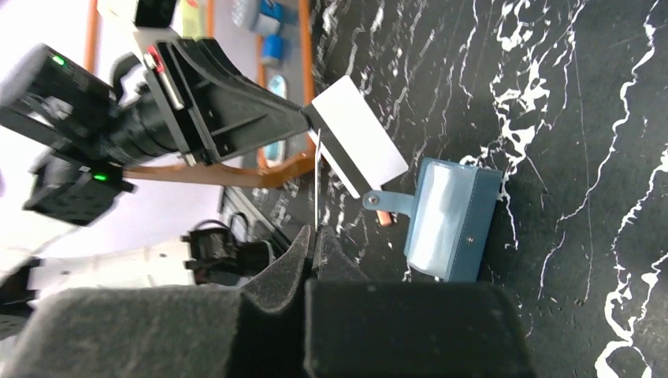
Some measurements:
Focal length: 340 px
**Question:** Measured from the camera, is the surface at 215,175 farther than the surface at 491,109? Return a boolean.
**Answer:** True

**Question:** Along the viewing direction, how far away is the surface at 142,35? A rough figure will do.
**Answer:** Around 10 inches.

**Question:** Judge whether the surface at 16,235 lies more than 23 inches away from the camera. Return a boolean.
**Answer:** False

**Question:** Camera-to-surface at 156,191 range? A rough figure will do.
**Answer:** Around 30 inches.

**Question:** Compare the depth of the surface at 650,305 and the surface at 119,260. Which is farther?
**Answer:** The surface at 119,260.

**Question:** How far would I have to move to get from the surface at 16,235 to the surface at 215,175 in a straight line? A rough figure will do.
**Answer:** Around 10 inches.

